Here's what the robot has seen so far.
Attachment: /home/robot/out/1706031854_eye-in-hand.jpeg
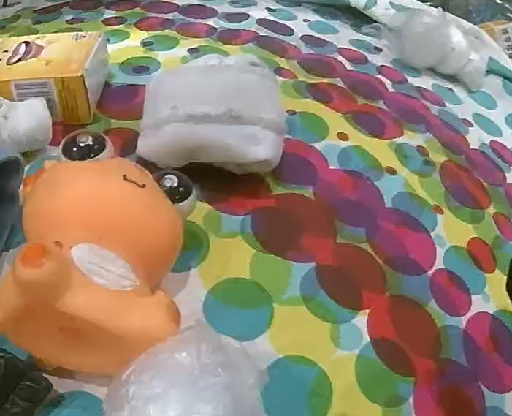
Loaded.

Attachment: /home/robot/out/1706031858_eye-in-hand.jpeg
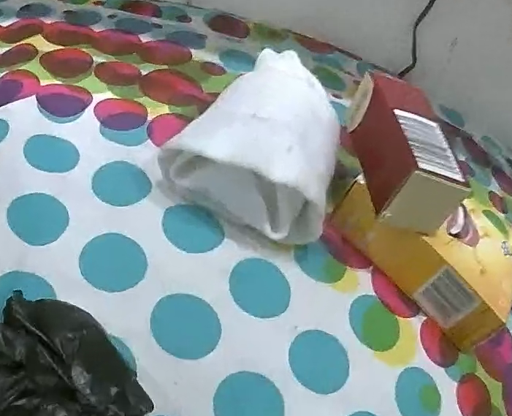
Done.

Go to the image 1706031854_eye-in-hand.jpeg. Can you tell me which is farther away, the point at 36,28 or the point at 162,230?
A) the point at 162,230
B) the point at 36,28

B

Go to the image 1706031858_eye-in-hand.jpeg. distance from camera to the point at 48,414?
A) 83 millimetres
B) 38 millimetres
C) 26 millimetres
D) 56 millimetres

A

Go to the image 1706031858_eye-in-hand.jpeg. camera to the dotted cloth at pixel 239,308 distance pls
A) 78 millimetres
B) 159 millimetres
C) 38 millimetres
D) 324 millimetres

B

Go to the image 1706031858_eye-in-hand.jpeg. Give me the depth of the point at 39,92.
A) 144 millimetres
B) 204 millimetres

B

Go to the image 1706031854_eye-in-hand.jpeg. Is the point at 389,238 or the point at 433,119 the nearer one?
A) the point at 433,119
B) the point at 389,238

B

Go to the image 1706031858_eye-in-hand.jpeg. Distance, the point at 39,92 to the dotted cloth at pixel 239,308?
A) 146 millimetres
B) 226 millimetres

A

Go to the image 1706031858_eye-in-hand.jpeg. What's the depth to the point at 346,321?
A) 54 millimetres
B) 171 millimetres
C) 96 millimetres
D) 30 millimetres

B

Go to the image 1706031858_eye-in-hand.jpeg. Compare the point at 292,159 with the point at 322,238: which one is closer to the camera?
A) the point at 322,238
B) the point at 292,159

B

